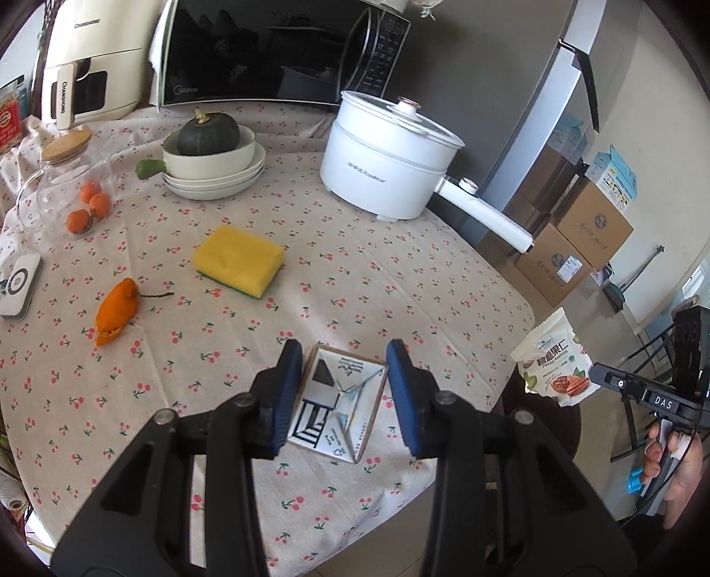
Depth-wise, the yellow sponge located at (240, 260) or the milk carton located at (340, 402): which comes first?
the milk carton
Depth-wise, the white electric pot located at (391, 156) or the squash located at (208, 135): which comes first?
the squash
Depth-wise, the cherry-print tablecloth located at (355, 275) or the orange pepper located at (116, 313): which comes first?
the orange pepper
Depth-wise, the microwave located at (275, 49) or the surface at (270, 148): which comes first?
the microwave located at (275, 49)
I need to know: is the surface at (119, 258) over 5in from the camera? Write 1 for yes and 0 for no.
1
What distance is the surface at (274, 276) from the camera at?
about 30.6cm
